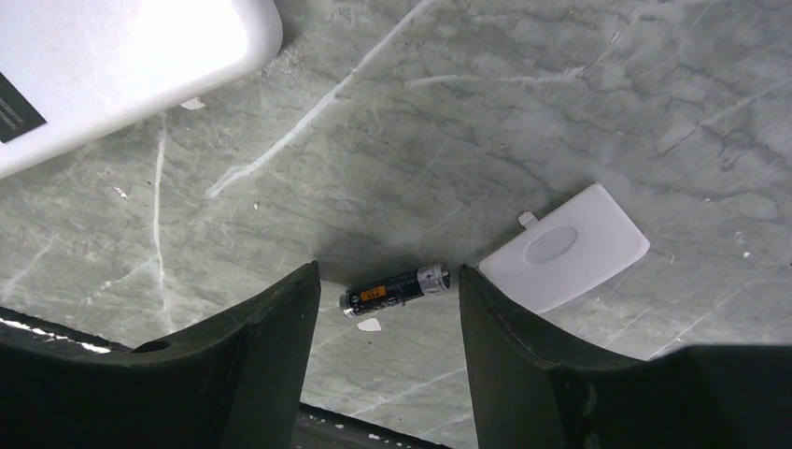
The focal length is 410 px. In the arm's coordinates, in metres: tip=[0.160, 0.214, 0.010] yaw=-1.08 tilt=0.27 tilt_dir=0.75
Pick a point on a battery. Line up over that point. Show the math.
Battery: at (367, 298)
Going straight down, the gripper lands at: (387, 273)
Offset right in the image: about -0.007 m
Offset up in the image: about -0.009 m
Image right, in the arm's axes = (cos(yaw), sin(yaw)) = (cos(-1.08), sin(-1.08)) = (0.471, -0.882)
Image up, in the arm's axes = (-sin(yaw), cos(yaw)) = (0.882, 0.471)
Move = offset right * image right + offset up * image up = -0.007 * (0.471, -0.882) + (-0.009) * (0.882, 0.471) = (-0.011, 0.002) m
Target = tip + move = (0.160, 0.214) + (-0.011, 0.002) = (0.149, 0.216) m
Length of the move = sqrt((-0.011)^2 + 0.002^2) = 0.011 m
Lined up before the move (within 0.02 m)? 0.011 < 0.02, so yes
